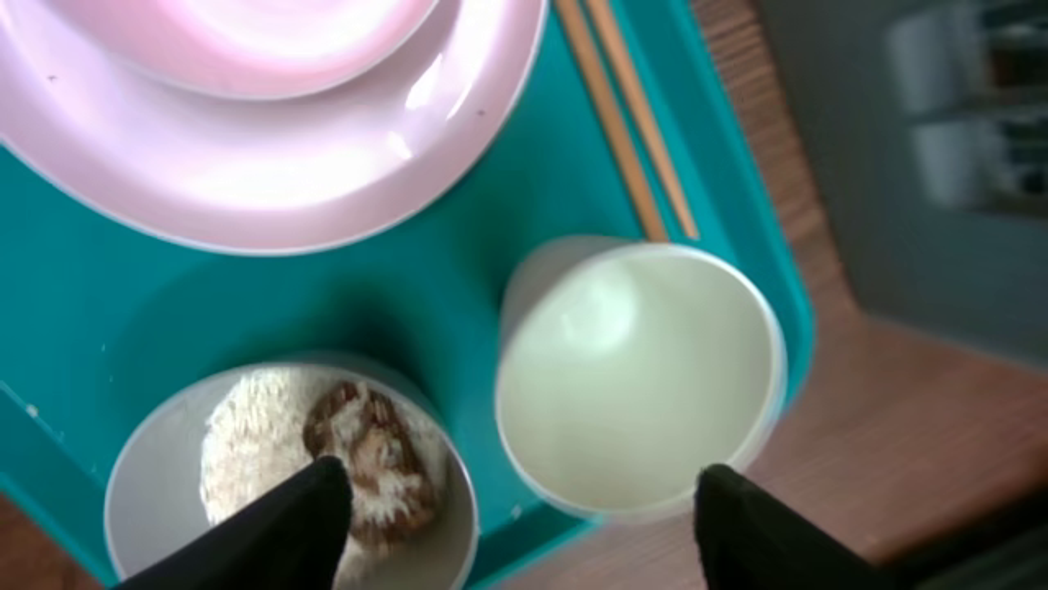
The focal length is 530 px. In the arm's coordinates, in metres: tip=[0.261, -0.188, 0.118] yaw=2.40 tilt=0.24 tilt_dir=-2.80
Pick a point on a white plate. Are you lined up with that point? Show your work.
White plate: pixel (285, 177)
Spot straight below the gripper: (502, 387)
Offset right in the picture ≈ -0.072 m
Offset up in the picture ≈ 0.051 m
Picture right, in the arm's axes = (cos(yaw), sin(yaw)) = (cos(2.40), sin(2.40)) = (-0.737, 0.675)
Picture up, in the arm's axes = (-sin(yaw), cos(yaw)) = (-0.675, -0.737)
Move = offset right * picture right + offset up * picture up = -0.072 * (-0.737, 0.675) + 0.051 * (-0.675, -0.737) = (0.019, -0.086) m
New position = tip + move = (0.261, -0.188) + (0.019, -0.086) = (0.280, -0.274) m
Distance to move = sqrt(0.019^2 + (-0.086)^2) = 0.088 m
Lined up (within 0.02 m)? 0.088 >= 0.02, so no
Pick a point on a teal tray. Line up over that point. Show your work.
Teal tray: pixel (136, 313)
Spot straight below the gripper: (502, 387)
Offset right in the picture ≈ -0.134 m
Offset up in the picture ≈ -0.001 m
Picture right, in the arm's axes = (cos(yaw), sin(yaw)) = (cos(2.40), sin(2.40)) = (-0.737, 0.675)
Picture up, in the arm's axes = (-sin(yaw), cos(yaw)) = (-0.675, -0.737)
Move = offset right * picture right + offset up * picture up = -0.134 * (-0.737, 0.675) + (-0.001) * (-0.675, -0.737) = (0.099, -0.090) m
New position = tip + move = (0.261, -0.188) + (0.099, -0.090) = (0.360, -0.278) m
Distance to move = sqrt(0.099^2 + (-0.090)^2) = 0.134 m
Lined up to begin with (within 0.02 m)? 0.134 >= 0.02, so no
